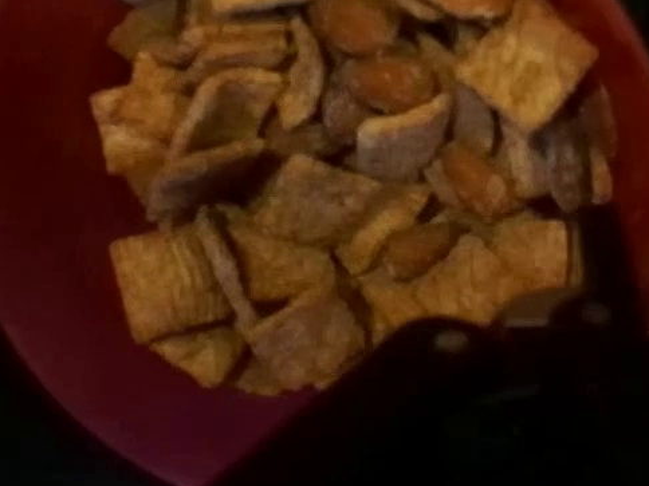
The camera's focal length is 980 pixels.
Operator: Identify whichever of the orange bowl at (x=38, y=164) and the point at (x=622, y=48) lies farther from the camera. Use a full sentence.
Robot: In this photo, of the orange bowl at (x=38, y=164) and the point at (x=622, y=48), the more distant one is the orange bowl at (x=38, y=164).
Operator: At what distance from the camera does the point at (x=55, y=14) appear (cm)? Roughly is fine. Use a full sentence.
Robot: In camera coordinates, the point at (x=55, y=14) has a depth of 18 centimetres.
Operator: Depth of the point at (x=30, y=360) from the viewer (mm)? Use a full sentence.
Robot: From the viewpoint of this photo, the point at (x=30, y=360) is 190 millimetres away.
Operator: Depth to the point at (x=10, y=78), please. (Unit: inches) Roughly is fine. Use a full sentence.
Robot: From the lens, the point at (x=10, y=78) is about 7 inches away.
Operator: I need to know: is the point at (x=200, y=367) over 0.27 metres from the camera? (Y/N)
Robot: N
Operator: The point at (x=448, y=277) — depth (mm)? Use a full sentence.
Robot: The range from the camera to the point at (x=448, y=277) is 201 millimetres.
